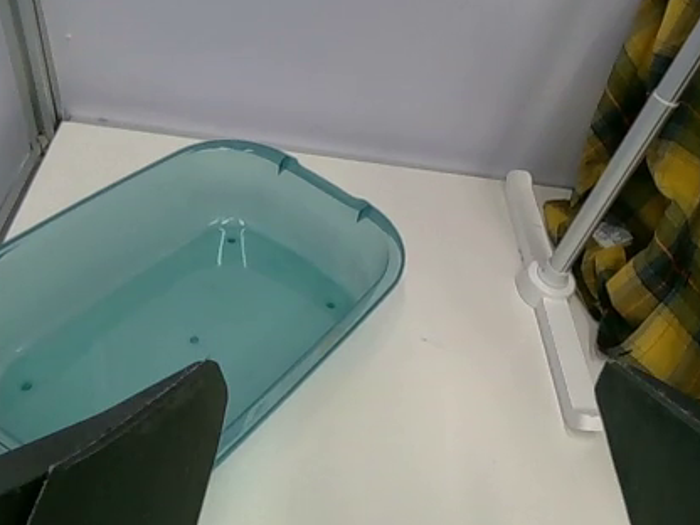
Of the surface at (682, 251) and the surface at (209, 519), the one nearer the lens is the surface at (209, 519).
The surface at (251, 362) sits 0.598 m from the camera.
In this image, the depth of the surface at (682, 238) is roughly 0.615 m.
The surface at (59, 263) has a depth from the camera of 0.587 m.
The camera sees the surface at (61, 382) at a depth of 0.558 m.
